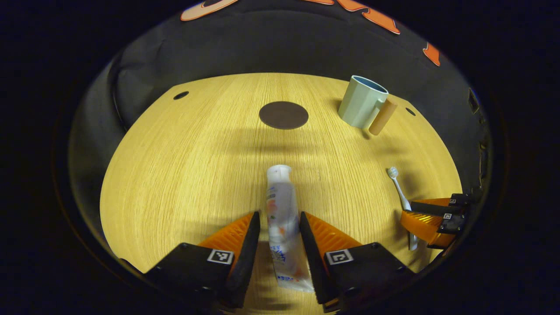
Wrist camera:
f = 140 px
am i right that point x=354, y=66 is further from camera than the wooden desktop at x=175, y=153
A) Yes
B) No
A
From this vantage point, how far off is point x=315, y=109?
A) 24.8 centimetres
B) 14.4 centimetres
A
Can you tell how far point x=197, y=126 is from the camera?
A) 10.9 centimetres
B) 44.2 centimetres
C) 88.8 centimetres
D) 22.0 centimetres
D
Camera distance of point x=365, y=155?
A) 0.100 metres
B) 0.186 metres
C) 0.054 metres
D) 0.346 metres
B
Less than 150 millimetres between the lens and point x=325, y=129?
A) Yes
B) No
B
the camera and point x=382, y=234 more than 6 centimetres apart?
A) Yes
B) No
A
